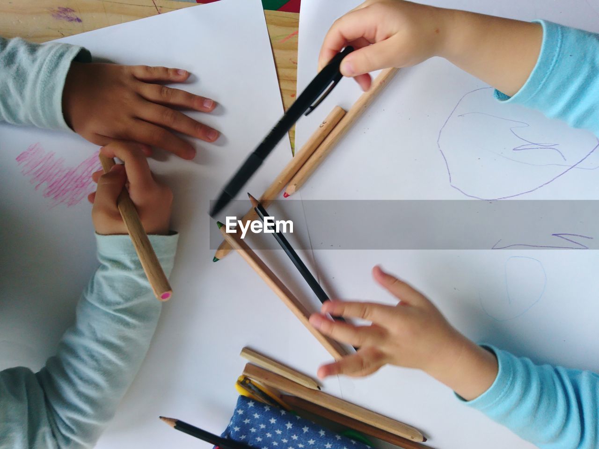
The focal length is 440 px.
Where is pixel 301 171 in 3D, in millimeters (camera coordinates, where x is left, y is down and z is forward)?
(-2, -55, 458)

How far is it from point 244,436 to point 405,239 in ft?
0.87

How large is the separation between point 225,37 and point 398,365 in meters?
0.39

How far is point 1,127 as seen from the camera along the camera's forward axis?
0.48 meters

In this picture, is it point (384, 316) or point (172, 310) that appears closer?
point (384, 316)

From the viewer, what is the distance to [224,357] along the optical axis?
18.8 inches

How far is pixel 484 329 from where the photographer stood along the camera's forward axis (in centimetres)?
45

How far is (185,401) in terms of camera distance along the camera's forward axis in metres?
0.48

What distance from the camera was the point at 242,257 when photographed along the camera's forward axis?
47 cm

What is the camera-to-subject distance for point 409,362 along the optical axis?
412mm

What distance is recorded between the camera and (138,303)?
0.46 m

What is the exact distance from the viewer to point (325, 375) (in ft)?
1.11

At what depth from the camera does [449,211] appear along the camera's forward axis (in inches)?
17.9

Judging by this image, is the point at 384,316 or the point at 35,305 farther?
the point at 35,305

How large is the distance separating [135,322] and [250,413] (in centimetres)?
15

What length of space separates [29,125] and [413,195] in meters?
0.42

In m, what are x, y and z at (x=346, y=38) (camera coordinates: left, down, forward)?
(-0.05, -0.18, 0.42)

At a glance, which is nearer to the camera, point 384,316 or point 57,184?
point 384,316

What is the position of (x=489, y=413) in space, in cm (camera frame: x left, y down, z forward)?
(-19, 18, 43)

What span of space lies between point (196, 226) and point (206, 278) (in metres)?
0.06

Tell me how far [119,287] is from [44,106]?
204mm
